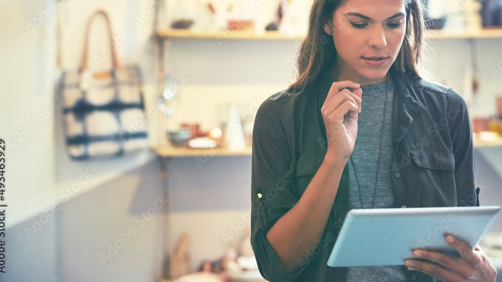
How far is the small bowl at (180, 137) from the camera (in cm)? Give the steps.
Endpoints: (167, 137), (190, 137)
True size: about 13.1 cm
Apparent size = 190 - 167 = 23 px
Focal length: about 440 px
Depth = focal length * true size / apparent size = 440 * 13.1 / 23 = 250.6 cm
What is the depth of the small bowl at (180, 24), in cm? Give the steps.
Endpoints: (170, 24), (193, 24)
True size: about 12.9 cm
Apparent size = 193 - 170 = 23 px
Depth = focal length * true size / apparent size = 440 * 12.9 / 23 = 246.8 cm
